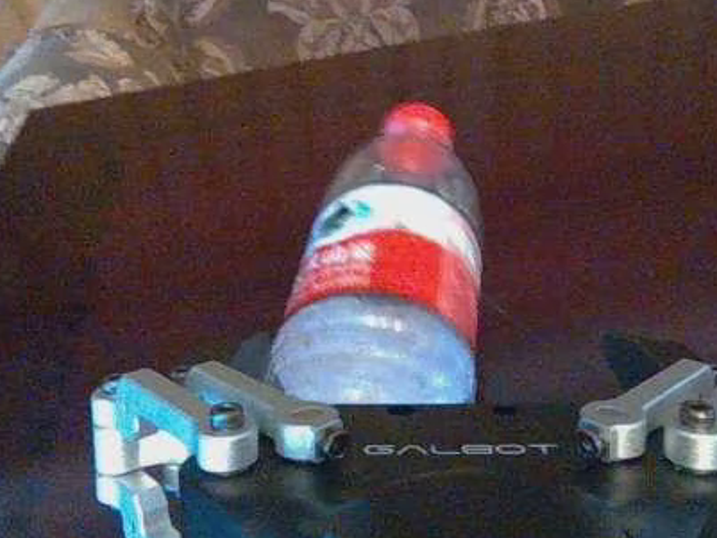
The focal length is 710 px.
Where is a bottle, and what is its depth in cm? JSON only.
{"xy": [381, 327], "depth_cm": 20.3}
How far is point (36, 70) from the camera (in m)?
1.119
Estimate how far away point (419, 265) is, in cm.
22.5
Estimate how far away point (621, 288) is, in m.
0.283
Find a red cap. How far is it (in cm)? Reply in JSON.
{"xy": [412, 118], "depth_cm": 31.8}
